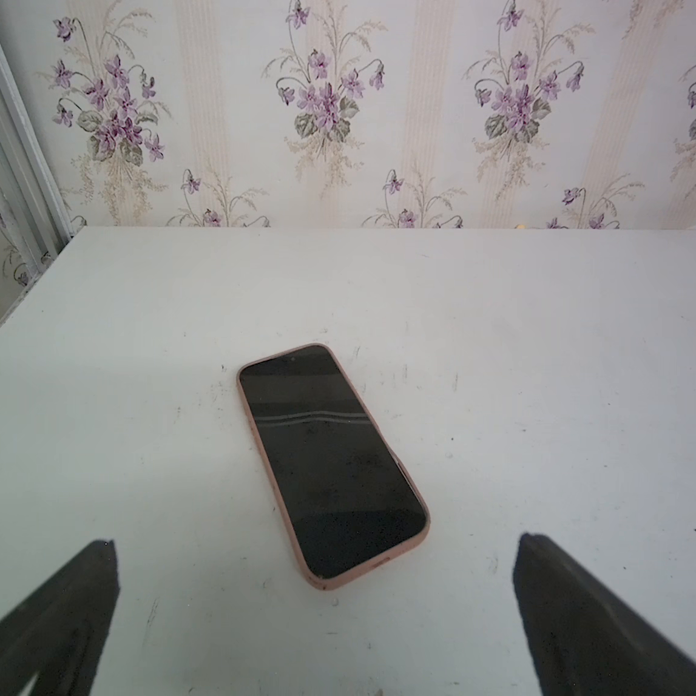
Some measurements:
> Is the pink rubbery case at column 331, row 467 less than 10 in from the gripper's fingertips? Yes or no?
yes
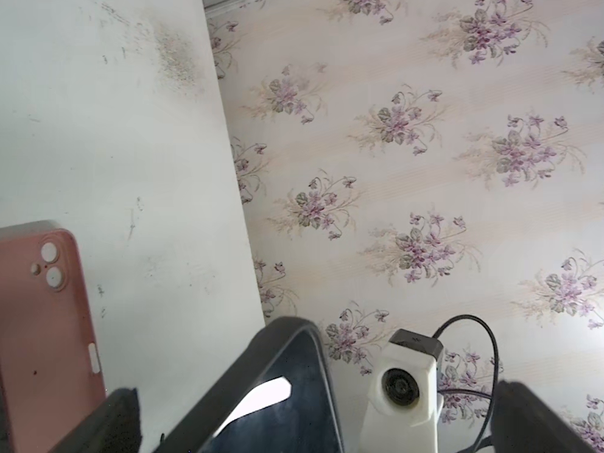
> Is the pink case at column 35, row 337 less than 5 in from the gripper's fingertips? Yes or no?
no
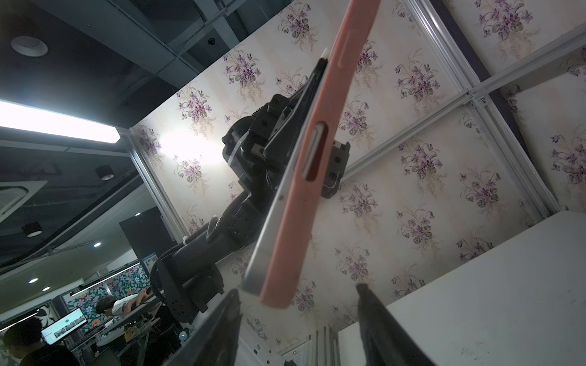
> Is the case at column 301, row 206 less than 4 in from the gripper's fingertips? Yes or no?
yes
